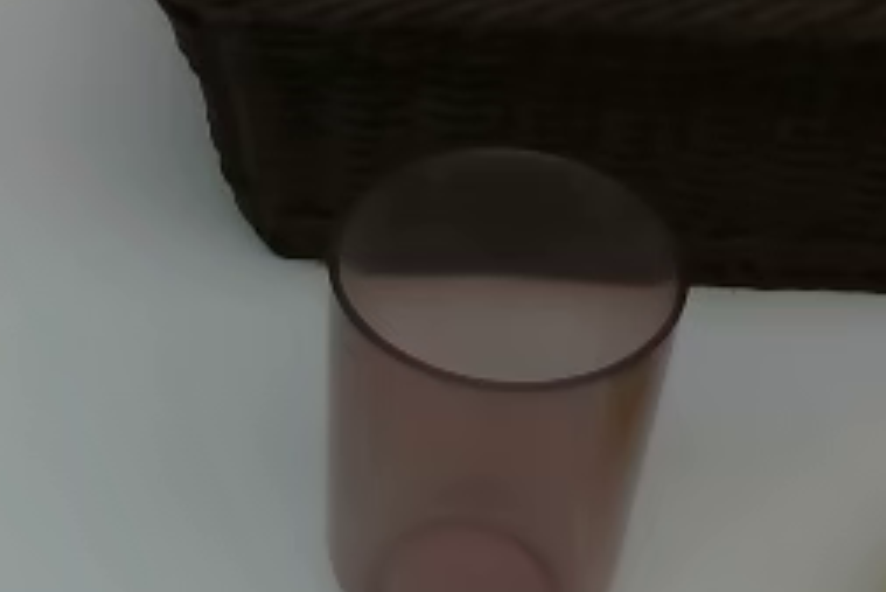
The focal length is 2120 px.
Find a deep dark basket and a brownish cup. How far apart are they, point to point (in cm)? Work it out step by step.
Deep dark basket: pixel (744, 82), depth ≈ 46.9 cm
Brownish cup: pixel (499, 411), depth ≈ 38.2 cm
Offset across the image ≈ 9.9 cm
Depth offset = 46.9 - 38.2 = 8.7 cm
Distance = √(offset across the image² + depth offset²) = √(9.9² + 8.7²) = 13.2 cm
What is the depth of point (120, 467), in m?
0.49
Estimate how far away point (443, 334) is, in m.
0.39
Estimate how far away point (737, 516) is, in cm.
48.8
